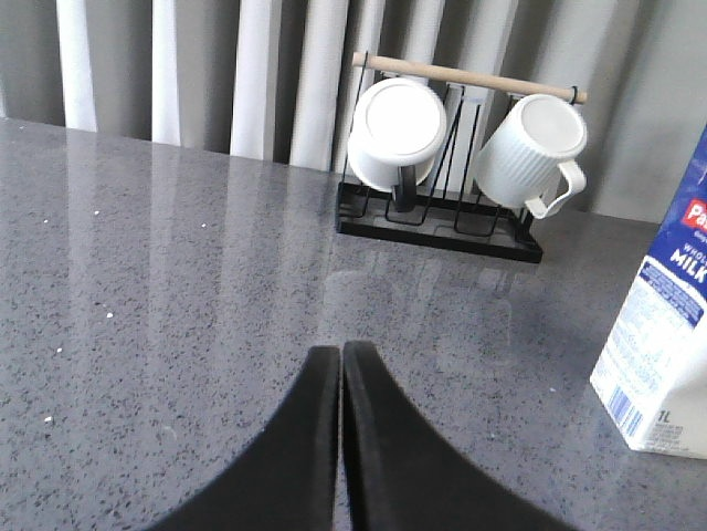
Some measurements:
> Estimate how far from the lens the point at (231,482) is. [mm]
66 mm
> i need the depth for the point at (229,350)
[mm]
371 mm
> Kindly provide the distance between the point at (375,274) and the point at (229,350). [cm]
17.4 cm
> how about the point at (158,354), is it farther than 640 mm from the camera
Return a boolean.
false
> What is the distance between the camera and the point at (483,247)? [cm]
57.8 cm
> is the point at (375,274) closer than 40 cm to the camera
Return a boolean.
false
